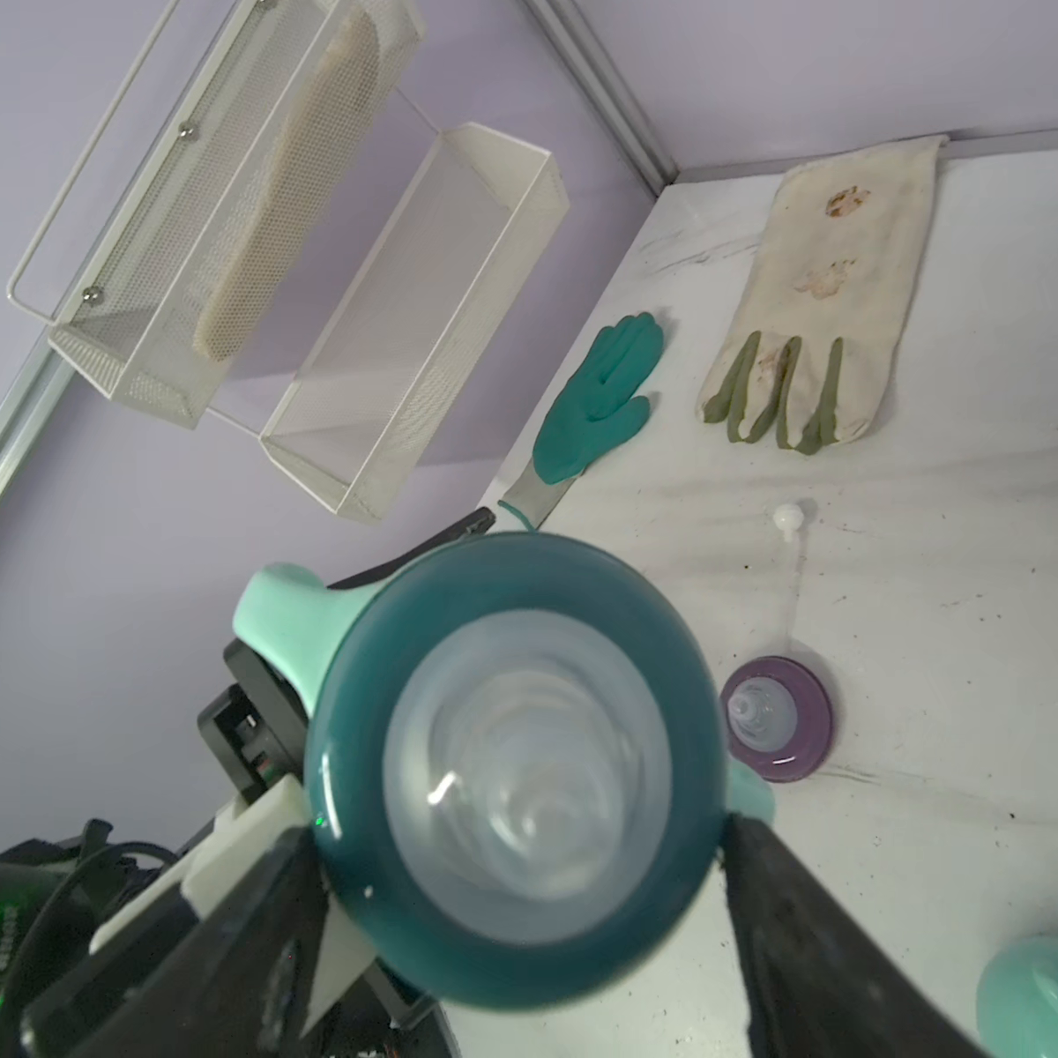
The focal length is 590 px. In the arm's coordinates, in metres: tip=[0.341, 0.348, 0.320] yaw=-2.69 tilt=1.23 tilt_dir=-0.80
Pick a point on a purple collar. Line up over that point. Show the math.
Purple collar: at (777, 720)
Spot straight below the gripper: (944, 953)
Offset right in the picture ~ -0.041 m
Offset up in the picture ~ 0.103 m
Picture right, in the arm's axes = (cos(yaw), sin(yaw)) = (cos(-2.69), sin(-2.69)) = (-0.900, -0.436)
Picture up, in the arm's axes = (-sin(yaw), cos(yaw)) = (0.436, -0.900)
Move = offset right * picture right + offset up * picture up = -0.041 * (-0.900, -0.436) + 0.103 * (0.436, -0.900) = (0.082, -0.075) m
Target = tip + move = (0.341, 0.348) + (0.082, -0.075) = (0.423, 0.273) m
Length of the move = sqrt(0.082**2 + (-0.075)**2) = 0.111 m
Lined up already (within 0.02 m)? 0.111 >= 0.02, so no
